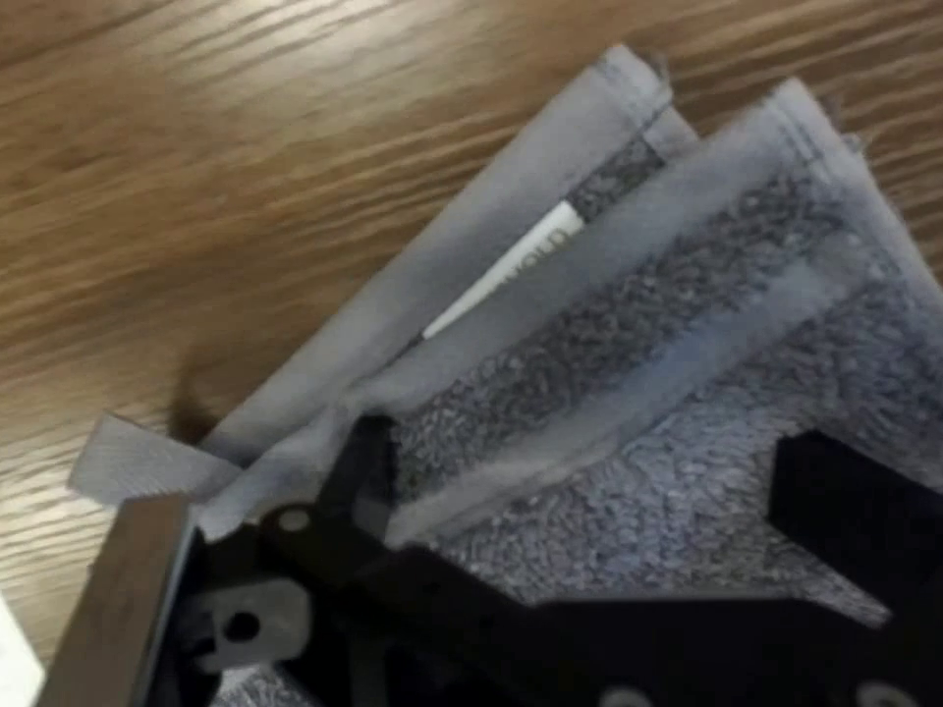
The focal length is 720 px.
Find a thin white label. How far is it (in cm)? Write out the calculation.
Pixel: (557, 227)
Endpoints: (426, 338), (575, 212)
Size in pixels = √((575 − 426)² + (338 − 212)²) = 195 px
Actual size ≈ 4.0 cm
Depth = focal length × actual size / size in pixels = 720 × 4.0 / 195 = 14.8 cm
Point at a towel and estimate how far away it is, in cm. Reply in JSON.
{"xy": [732, 320], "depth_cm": 14.2}
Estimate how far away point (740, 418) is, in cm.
14.9
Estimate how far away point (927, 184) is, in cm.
14.1
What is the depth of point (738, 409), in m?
0.15
